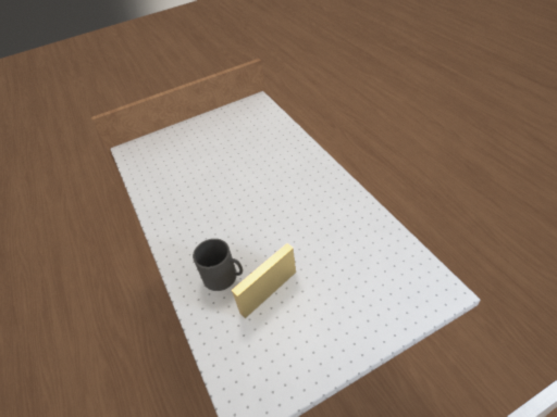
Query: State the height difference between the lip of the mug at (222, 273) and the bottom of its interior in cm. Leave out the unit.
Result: 10
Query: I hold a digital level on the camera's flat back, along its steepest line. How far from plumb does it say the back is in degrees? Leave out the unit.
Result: 47
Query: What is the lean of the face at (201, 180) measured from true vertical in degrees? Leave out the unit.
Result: 90
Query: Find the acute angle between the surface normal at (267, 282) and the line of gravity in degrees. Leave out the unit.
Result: 90
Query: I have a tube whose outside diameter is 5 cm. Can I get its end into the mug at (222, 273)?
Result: yes
